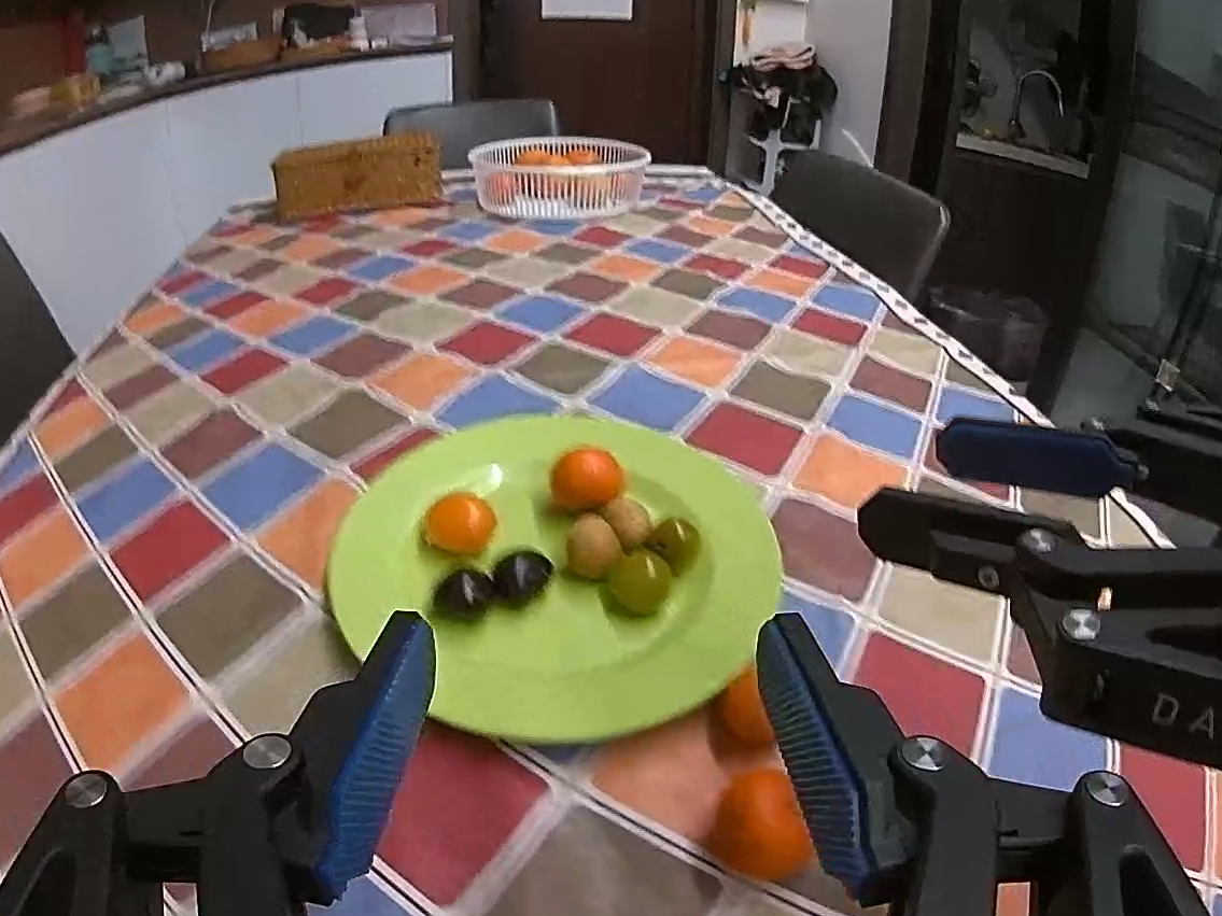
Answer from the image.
Which side of the dark purple fruit near <522, 577> is the larger orange near <761, 834> not on, left or right?
=> left
A person facing toward the camera: which side of the dark purple fruit near <522, 577> is the larger orange near <761, 834> on for them, left or right?
=> left
